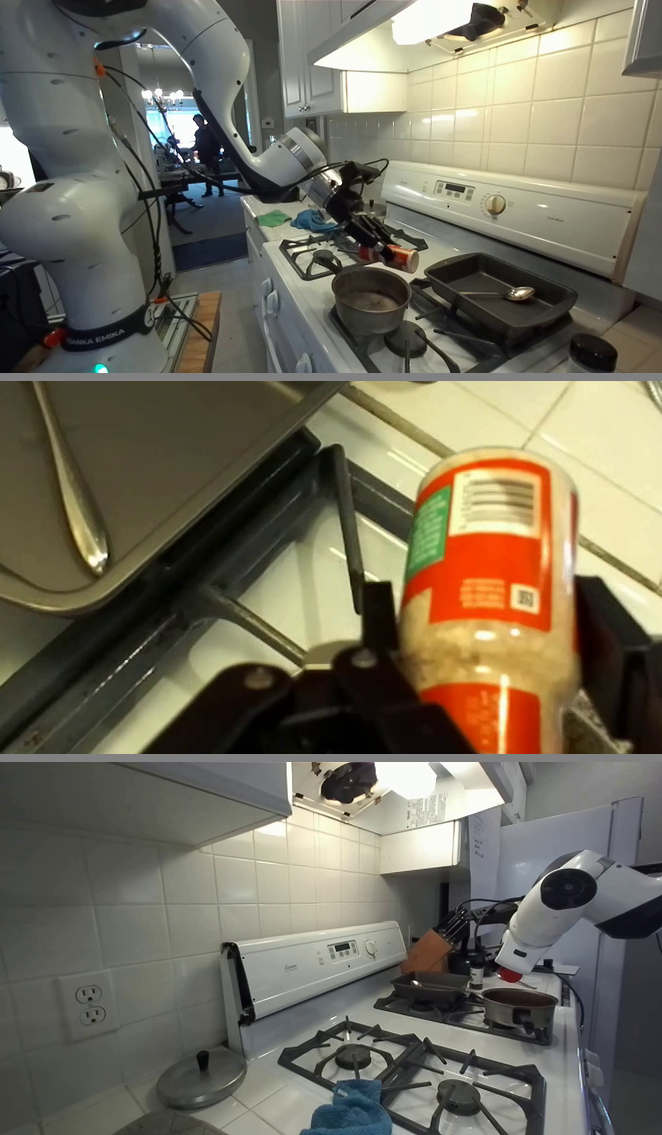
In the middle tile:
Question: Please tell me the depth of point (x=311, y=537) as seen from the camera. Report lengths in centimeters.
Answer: about 40.8 centimetres

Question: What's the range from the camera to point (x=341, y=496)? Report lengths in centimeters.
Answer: about 36.0 centimetres

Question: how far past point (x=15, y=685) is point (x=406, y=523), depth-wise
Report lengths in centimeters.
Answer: about 10.2 centimetres

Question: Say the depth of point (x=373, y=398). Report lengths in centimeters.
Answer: about 43.2 centimetres

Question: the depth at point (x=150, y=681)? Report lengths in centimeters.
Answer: about 33.9 centimetres

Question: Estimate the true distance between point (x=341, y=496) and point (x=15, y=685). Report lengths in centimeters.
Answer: about 17.3 centimetres

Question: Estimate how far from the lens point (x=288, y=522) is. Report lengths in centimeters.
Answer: about 37.6 centimetres

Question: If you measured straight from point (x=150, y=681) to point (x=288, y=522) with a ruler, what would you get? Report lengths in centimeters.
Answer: about 10.7 centimetres

